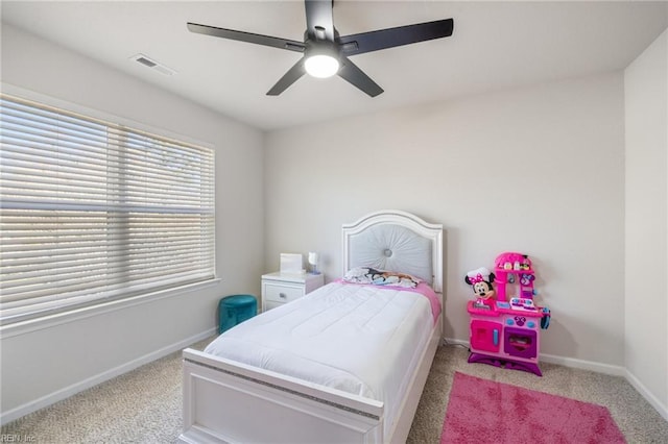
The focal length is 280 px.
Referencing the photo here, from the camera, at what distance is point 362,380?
3.96 feet

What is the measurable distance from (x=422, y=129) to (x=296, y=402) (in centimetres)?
275

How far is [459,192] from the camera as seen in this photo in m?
2.88

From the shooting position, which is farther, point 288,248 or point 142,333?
point 288,248

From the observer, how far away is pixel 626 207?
7.50 ft

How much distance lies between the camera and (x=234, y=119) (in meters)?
3.46

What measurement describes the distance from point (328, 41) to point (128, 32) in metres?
1.38

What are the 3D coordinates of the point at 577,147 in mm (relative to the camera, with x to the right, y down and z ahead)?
(2090, -640, 2441)

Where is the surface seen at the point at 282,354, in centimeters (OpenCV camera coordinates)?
(-25, 65, 140)

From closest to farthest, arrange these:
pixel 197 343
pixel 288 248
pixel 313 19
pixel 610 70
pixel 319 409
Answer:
pixel 319 409 < pixel 313 19 < pixel 610 70 < pixel 197 343 < pixel 288 248

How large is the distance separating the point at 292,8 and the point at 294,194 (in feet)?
7.61

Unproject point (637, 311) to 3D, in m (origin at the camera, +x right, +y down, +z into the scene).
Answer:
(2.29, 0.67, 2.15)

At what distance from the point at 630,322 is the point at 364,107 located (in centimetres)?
299

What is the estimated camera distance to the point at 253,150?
3.79 m

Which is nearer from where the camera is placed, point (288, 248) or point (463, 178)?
point (463, 178)

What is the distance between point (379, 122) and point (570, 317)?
2614 millimetres

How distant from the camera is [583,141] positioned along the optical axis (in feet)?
7.95

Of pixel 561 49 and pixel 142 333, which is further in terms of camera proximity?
pixel 142 333

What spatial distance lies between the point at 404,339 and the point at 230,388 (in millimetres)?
963

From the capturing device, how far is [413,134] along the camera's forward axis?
3.07m

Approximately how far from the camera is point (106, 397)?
6.64ft

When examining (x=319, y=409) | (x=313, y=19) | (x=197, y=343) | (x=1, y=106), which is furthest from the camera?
(x=197, y=343)

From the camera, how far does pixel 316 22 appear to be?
1.43 meters
